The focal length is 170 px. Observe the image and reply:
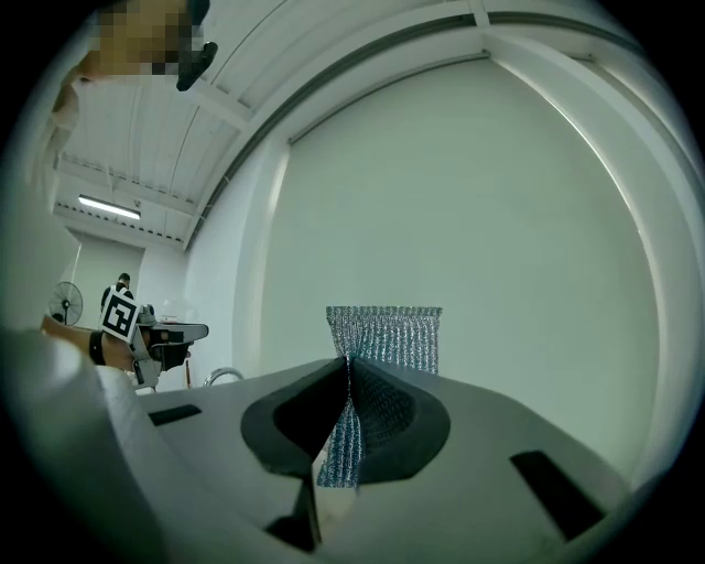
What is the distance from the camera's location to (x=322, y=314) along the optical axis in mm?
574

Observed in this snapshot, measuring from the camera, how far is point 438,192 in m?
0.430

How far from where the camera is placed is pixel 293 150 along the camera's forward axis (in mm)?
1016

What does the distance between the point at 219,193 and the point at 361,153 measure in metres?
2.095

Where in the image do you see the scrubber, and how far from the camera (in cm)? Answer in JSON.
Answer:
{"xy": [384, 335], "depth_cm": 12.2}

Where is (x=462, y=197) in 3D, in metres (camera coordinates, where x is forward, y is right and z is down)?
(0.392, 0.312, -0.229)

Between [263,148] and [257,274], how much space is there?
1.030m

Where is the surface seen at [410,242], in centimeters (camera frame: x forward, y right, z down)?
(45.5, 16.8, -10.3)

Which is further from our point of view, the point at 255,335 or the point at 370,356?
the point at 255,335

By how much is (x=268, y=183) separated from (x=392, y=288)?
98.9cm

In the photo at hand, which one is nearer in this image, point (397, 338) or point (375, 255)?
point (397, 338)

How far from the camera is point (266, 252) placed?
0.838 meters

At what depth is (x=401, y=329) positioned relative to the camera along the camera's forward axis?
0.122 meters

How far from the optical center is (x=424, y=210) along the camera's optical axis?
1.464 ft

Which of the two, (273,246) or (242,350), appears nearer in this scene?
(242,350)

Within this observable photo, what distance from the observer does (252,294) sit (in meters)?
0.742

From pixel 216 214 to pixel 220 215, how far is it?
0.323 metres

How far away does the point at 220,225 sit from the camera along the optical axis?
1.122 m
